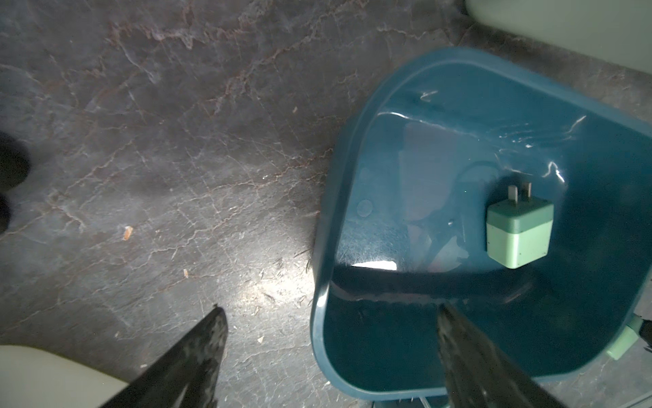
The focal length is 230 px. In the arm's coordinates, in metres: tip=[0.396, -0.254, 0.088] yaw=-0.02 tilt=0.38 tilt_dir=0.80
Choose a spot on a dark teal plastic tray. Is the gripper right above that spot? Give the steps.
Dark teal plastic tray: pixel (465, 126)
Going straight down, the gripper lands at: (325, 319)
Gap right in the image ≈ 0.119 m
Gap up in the image ≈ 0.083 m
Image right, in the arm's axes = (cos(yaw), sin(yaw)) = (cos(-0.02), sin(-0.02)) = (1.000, -0.020)
Image up, in the arm's axes = (-sin(yaw), cos(yaw)) = (0.020, 1.000)
Move = gap right * image right + gap up * image up = 0.119 * (1.000, -0.020) + 0.083 * (0.020, 1.000) = (0.121, 0.081) m
New position = tip + move = (0.396, -0.254) + (0.121, 0.081) = (0.517, -0.173) m
Length of the move = sqrt(0.121^2 + 0.081^2) = 0.146 m
Lined up (within 0.02 m)? 0.146 >= 0.02, so no
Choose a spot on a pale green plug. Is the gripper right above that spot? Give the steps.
Pale green plug: pixel (519, 218)
Going straight down, the gripper lands at: (325, 319)
Gap right in the image ≈ 0.161 m
Gap up in the image ≈ 0.020 m
Image right, in the arm's axes = (cos(yaw), sin(yaw)) = (cos(-0.02), sin(-0.02)) = (1.000, -0.020)
Image up, in the arm's axes = (-sin(yaw), cos(yaw)) = (0.020, 1.000)
Move = gap right * image right + gap up * image up = 0.161 * (1.000, -0.020) + 0.020 * (0.020, 1.000) = (0.161, 0.017) m
New position = tip + move = (0.396, -0.254) + (0.161, 0.017) = (0.557, -0.237) m
Length of the move = sqrt(0.161^2 + 0.017^2) = 0.162 m
Lined up (within 0.02 m)? 0.162 >= 0.02, so no
